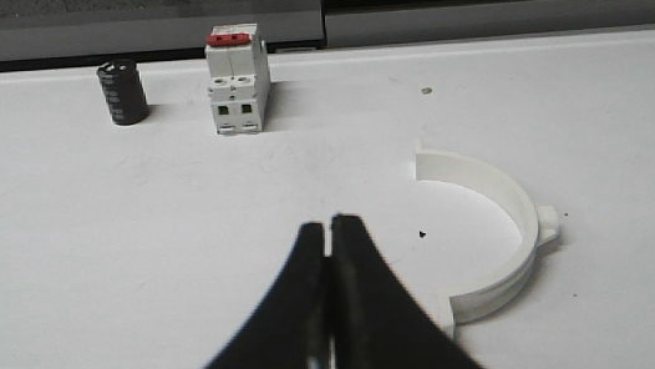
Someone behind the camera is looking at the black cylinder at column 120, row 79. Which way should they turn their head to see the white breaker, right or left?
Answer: right
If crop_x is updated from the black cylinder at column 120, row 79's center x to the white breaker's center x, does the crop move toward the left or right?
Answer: right
